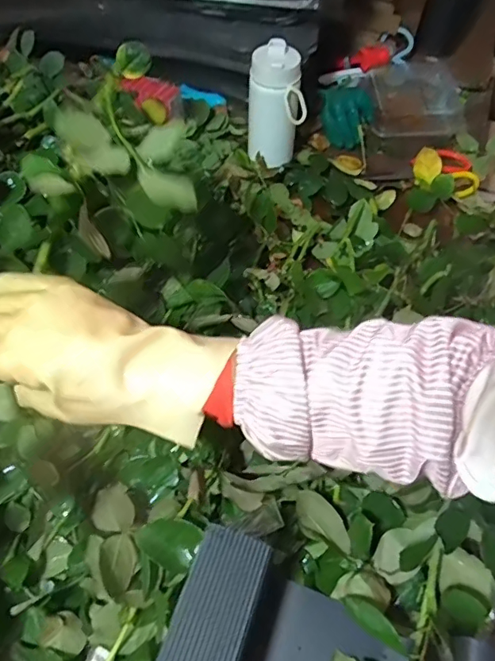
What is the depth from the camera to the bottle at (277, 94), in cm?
76.8
